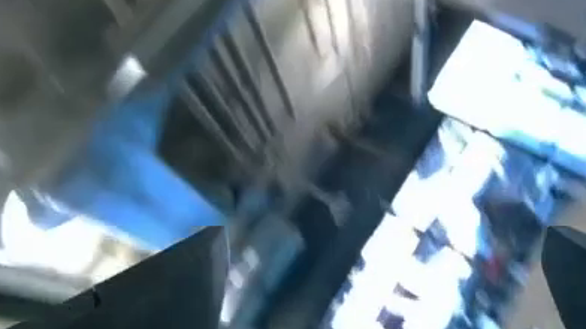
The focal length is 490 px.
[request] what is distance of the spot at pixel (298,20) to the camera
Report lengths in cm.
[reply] approx. 314.0 cm
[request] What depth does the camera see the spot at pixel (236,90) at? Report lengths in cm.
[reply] approx. 309.4 cm
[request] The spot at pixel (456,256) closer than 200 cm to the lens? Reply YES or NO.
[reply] NO
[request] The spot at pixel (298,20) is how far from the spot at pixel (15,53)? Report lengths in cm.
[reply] approx. 162.3 cm
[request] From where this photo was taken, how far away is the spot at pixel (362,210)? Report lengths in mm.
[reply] approx. 3847 mm
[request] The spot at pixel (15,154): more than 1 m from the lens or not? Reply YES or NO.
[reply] YES
